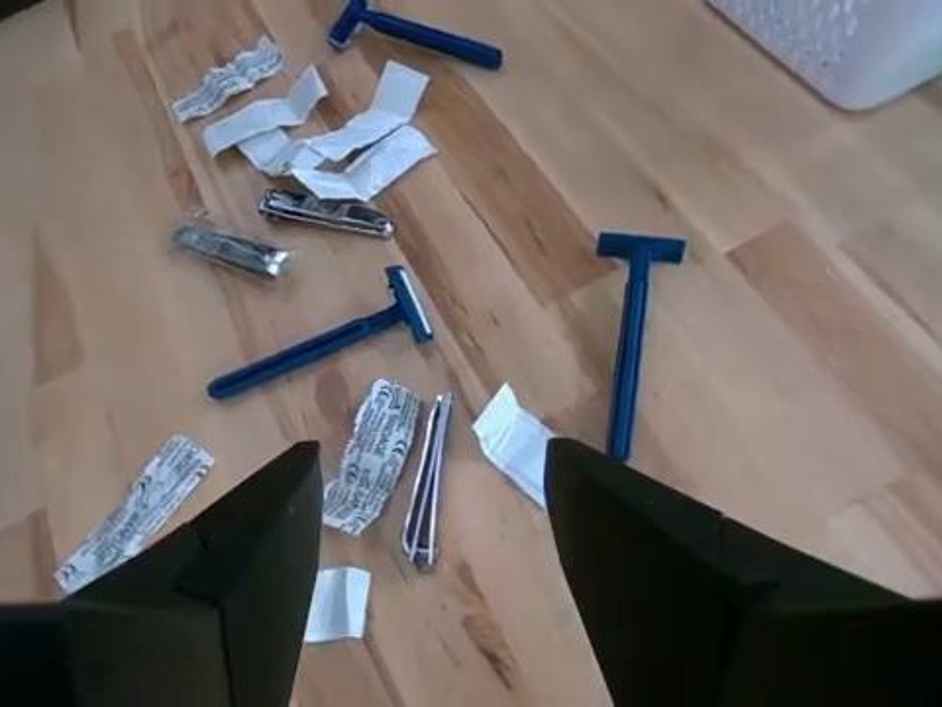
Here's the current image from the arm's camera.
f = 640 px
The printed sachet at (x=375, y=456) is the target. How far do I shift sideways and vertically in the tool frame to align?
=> 1.4 centimetres left, 8.8 centimetres down
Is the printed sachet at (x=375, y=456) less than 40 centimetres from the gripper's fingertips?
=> Yep
